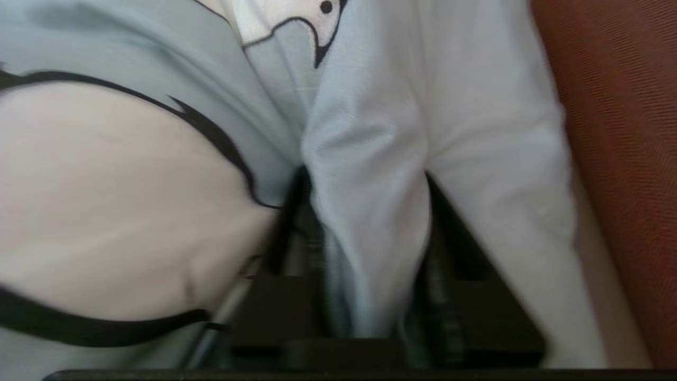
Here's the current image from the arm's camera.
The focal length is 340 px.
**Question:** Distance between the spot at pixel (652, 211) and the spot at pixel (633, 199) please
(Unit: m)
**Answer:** 0.017 meters

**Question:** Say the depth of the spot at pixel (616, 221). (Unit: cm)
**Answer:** 27.7 centimeters

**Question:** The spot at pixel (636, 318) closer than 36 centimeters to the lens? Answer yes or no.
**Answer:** yes

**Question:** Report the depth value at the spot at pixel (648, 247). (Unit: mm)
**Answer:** 250 millimeters

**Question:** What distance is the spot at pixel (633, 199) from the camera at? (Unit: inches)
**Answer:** 10.4 inches

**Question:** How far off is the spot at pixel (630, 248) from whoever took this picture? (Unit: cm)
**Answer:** 26.4 centimeters

